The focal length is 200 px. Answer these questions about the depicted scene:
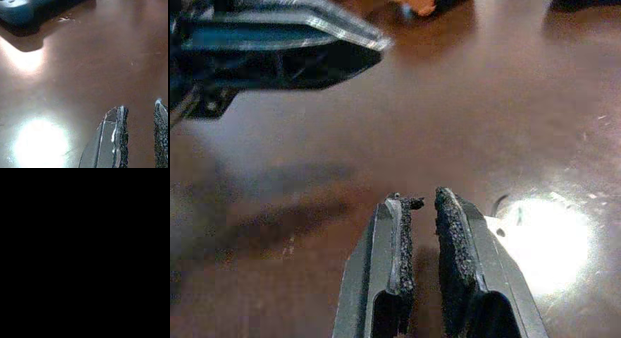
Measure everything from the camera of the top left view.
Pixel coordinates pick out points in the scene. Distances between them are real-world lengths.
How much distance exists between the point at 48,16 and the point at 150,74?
198 millimetres

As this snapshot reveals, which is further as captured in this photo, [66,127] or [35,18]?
[35,18]

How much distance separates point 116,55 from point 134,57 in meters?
0.023

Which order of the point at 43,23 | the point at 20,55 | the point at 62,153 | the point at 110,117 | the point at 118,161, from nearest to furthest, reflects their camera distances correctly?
the point at 118,161
the point at 110,117
the point at 62,153
the point at 20,55
the point at 43,23

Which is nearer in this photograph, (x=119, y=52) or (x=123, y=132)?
(x=123, y=132)

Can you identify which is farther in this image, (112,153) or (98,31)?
(98,31)

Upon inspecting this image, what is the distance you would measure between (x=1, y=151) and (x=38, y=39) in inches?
6.40

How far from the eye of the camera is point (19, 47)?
0.274 meters

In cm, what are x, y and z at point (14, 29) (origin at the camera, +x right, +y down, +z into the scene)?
(-10.3, -8.2, 30.7)

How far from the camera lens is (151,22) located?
1.015 ft

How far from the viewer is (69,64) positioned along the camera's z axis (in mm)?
244

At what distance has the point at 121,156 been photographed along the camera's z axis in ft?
0.241

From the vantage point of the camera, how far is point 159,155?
3.06 inches

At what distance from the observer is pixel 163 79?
0.719ft

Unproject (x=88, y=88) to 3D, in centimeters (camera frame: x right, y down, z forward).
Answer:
(0.6, 0.4, 21.7)

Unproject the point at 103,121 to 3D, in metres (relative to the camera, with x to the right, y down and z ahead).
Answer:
(0.009, 0.017, 0.090)

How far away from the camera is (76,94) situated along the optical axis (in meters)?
0.211

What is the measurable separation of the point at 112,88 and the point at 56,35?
5.03 inches

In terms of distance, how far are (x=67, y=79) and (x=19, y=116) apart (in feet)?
0.208

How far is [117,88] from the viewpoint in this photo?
0.215m

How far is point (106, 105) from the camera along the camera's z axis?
0.653 ft

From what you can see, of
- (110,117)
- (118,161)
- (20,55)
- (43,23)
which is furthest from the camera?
(43,23)

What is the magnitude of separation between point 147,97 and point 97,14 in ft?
0.630
